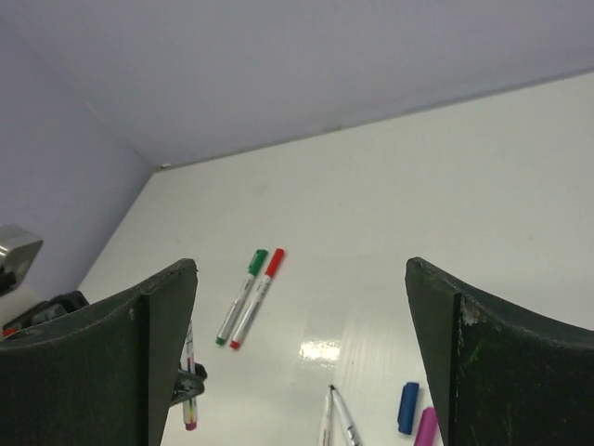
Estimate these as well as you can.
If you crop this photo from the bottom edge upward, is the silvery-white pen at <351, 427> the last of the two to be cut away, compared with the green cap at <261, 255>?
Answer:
no
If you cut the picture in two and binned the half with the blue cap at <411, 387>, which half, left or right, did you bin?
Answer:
right
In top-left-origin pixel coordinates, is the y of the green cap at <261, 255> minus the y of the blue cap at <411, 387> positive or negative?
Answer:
negative
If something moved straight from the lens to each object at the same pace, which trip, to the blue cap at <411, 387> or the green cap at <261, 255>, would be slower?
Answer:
the green cap
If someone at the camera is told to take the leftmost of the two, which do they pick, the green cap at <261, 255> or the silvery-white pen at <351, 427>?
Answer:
the green cap
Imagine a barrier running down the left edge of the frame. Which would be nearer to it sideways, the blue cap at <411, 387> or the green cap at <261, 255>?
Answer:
the green cap
